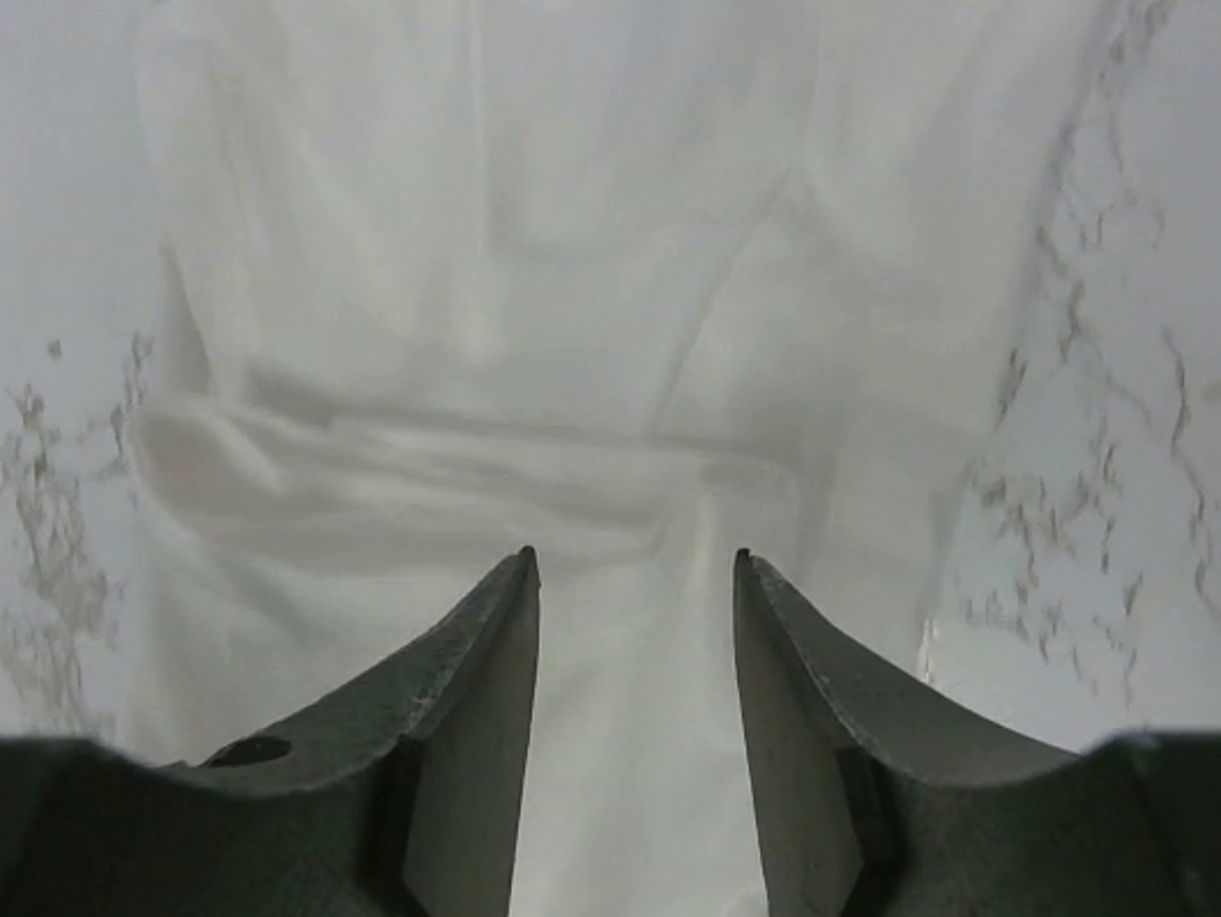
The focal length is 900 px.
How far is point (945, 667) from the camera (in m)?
0.23
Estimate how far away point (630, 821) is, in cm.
24.1
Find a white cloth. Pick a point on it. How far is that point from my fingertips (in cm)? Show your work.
Where the fingertips would meet: at (633, 580), depth ~ 14.9 cm
White cloth: at (600, 226), depth ~ 23.1 cm
Forward = object depth - fingertip depth = 23.1 - 14.9 = 8.2 cm
Right of the fingertips ~ -1.0 cm
Down from the fingertips ~ -7.9 cm
Distance = sqrt(forward**2 + right**2 + down**2) = sqrt(8.2**2 + (-1.0)**2 + (-7.9)**2) = 11.4 cm
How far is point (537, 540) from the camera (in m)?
0.24
